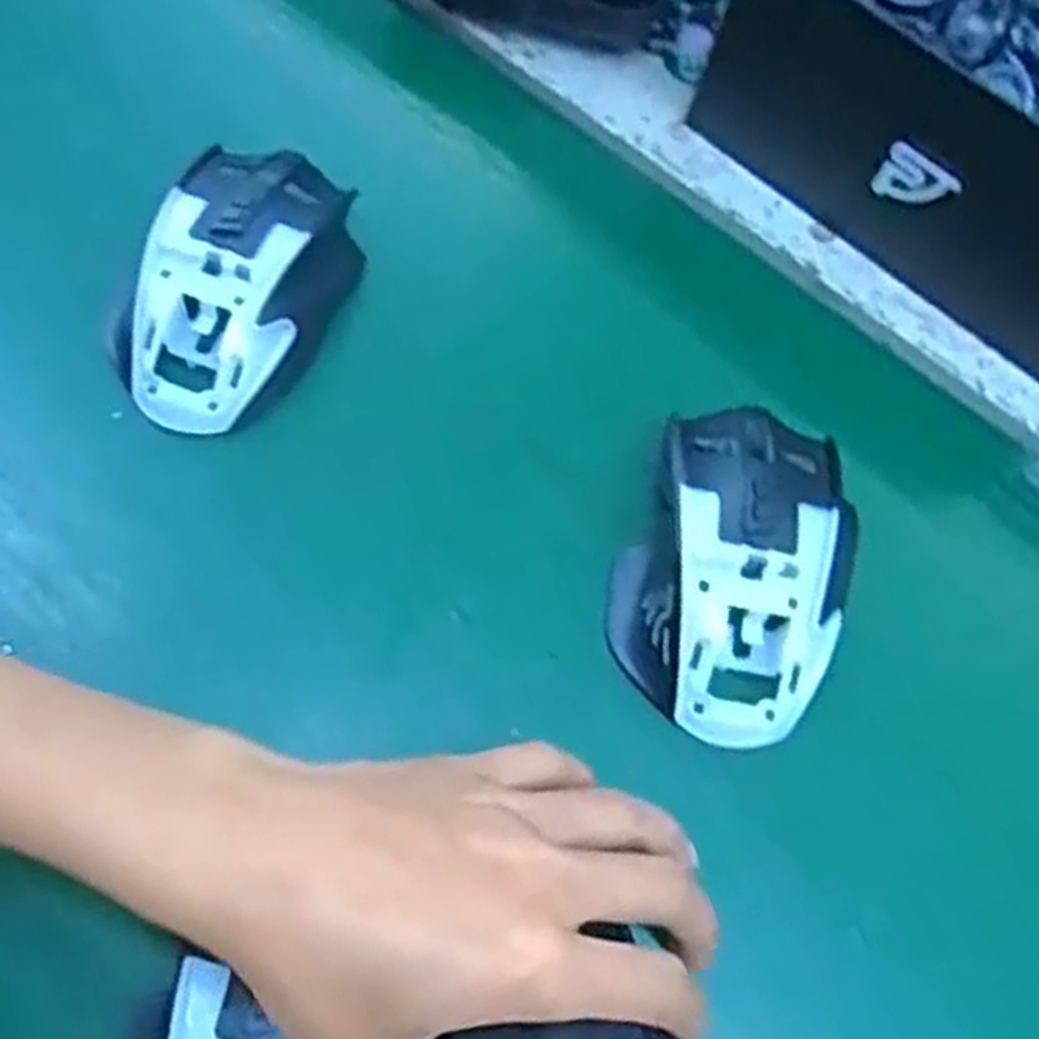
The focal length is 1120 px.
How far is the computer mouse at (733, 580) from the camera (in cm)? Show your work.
Opposite edges: (731, 407), (731, 751)
Actual size ≈ 11.5 cm
Size in pixels = 751 - 407 = 344 px
Depth = focal length * actual size / size in pixels = 1120 * 11.5 / 344 = 37.4 cm
